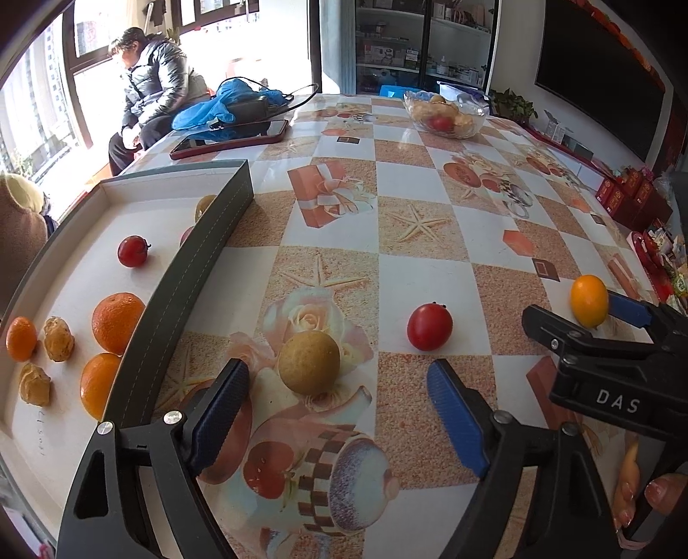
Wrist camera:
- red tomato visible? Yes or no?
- Yes.
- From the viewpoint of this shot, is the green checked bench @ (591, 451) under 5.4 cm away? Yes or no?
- The camera can't see the green checked bench from here.
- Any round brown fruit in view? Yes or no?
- Yes.
